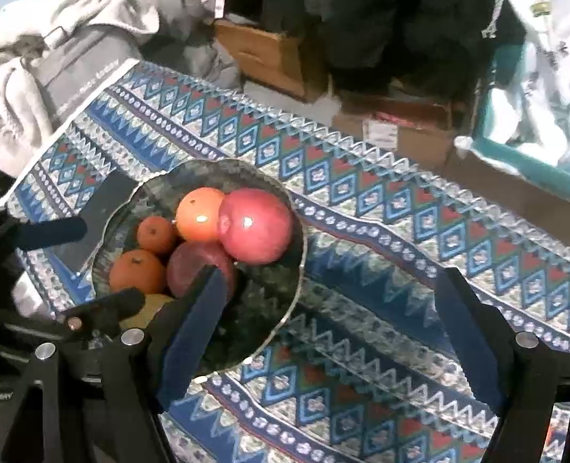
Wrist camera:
[request] So how far away from us is the spot at pixel (332, 220) in this picture? In meters, please. Reply in plain English.
[reply] The z-distance from the camera to the spot at pixel (332, 220) is 0.350 m.
[request] Where along the depth axis is the spot at pixel (536, 110), counting from the camera? In meters, please. Reply in plain English.
[reply] The distance between the lens and the spot at pixel (536, 110) is 0.369 m.
[request] Estimate depth: the spot at pixel (386, 203). In meters, please. Reply in plain English.
[reply] Seen from the camera, the spot at pixel (386, 203) lies at a depth of 0.324 m.
[request] Can you estimate how far the spot at pixel (486, 409) is from the spot at pixel (386, 203)? In meters, please. Reply in plain English.
[reply] The distance from the spot at pixel (386, 203) to the spot at pixel (486, 409) is 0.239 m.
[request] Of the spot at pixel (454, 176) and the spot at pixel (208, 243), which has the smaller depth? Reply in plain English.
[reply] Comparing the spot at pixel (454, 176) and the spot at pixel (208, 243), the smaller distance from the camera belongs to the spot at pixel (208, 243).
[request] Depth of the spot at pixel (253, 353) from the viewer? In meters, please. Reply in plain English.
[reply] From the viewpoint of this photo, the spot at pixel (253, 353) is 0.253 m away.
